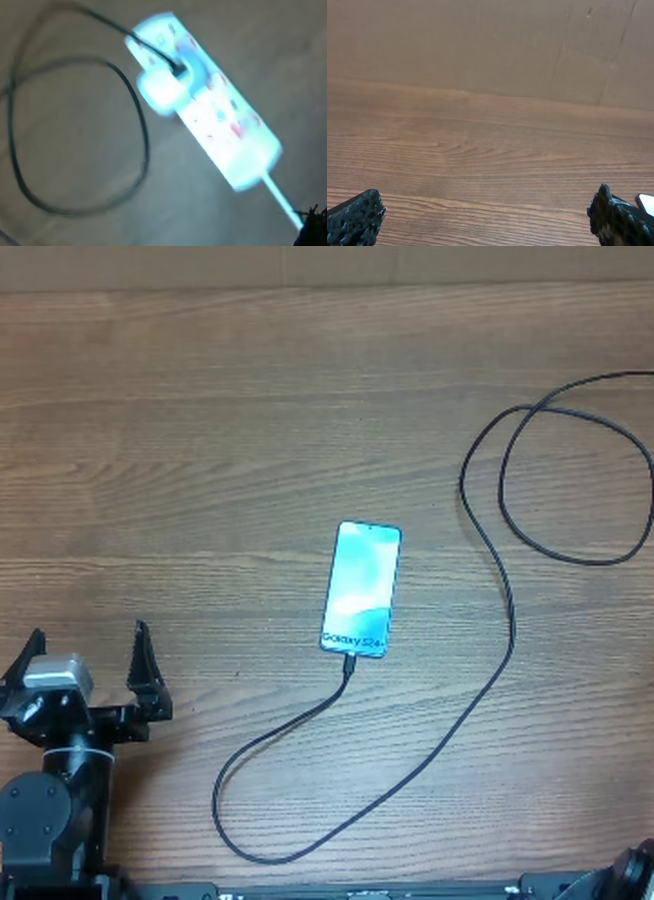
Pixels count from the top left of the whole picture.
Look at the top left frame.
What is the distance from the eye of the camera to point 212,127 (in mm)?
359

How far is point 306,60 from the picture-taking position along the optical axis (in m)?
0.37

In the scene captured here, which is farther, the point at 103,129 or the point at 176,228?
the point at 103,129

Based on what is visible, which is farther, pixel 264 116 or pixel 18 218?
pixel 18 218

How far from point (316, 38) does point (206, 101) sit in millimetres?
137

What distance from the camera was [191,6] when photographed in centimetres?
40.5

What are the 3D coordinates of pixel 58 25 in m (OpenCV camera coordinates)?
(-0.143, -0.132, 0.443)

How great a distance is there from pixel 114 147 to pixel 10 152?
0.481 feet

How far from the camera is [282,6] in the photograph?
1.253 feet

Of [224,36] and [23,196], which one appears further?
[23,196]

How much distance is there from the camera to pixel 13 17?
46.1 centimetres

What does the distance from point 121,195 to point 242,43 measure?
0.22m

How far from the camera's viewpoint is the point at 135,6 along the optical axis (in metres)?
0.42

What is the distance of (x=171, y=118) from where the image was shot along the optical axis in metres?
0.40

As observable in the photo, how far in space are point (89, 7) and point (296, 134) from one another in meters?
0.30

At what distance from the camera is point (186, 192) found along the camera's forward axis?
1.261 ft

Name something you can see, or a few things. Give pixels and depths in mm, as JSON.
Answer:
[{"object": "strip", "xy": [215, 115], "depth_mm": 359}]

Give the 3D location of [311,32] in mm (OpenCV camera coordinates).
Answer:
(158, -97, 373)
